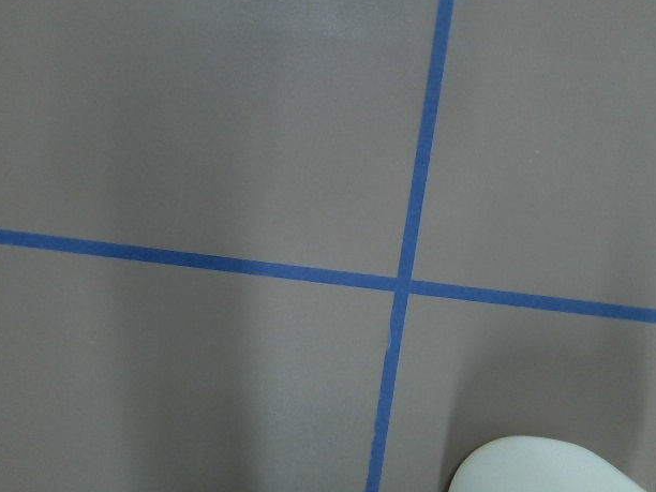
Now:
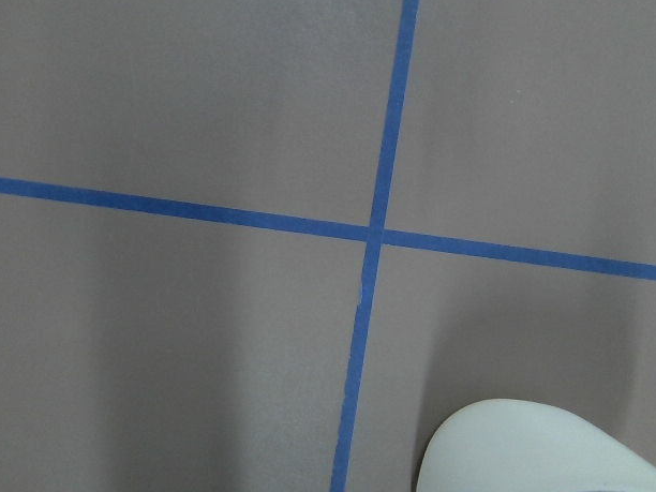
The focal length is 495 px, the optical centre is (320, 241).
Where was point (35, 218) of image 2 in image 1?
[88, 273]
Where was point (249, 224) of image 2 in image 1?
[285, 276]
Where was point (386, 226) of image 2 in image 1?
[413, 277]
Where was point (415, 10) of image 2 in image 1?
[440, 76]
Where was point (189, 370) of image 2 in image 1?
[230, 411]
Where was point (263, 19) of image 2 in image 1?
[298, 87]
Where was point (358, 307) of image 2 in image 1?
[387, 351]
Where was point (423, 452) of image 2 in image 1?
[448, 484]
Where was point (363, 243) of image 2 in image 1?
[392, 293]
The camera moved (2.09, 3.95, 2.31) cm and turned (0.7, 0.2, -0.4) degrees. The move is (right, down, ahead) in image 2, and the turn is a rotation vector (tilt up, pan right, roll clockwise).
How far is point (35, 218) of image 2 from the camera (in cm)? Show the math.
Match in image 1: (88, 273)
Lens distortion: small
Corrected for the turn = (88, 273) rotated by (-0.7, -0.2, 0.4) degrees = (85, 278)
Shift in y = 278 - 218 = 60 px
Pixels from centre = 278 - 241 = 37 px
Depth = (focal length · move down - pixels from centre · move ahead) / shift = (495 · 3.95 - 37 · 2.31) / 60 = (1955.25 - 85.47) / 60 = 1869.78 / 60 = 31.2 cm
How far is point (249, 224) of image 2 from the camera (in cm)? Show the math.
Match in image 1: (285, 276)
Lens distortion: small
Corrected for the turn = (285, 276) rotated by (-0.7, -0.2, 0.4) degrees = (283, 282)
Shift in y = 282 - 224 = 58 px
Pixels from centre = 282 - 241 = 41 px
Depth = (focal length · move down - pixels from centre · move ahead) / shift = (495 · 3.95 - 41 · 2.31) / 58 = (1955.25 - 94.71) / 58 = 1860.54 / 58 = 32.1 cm
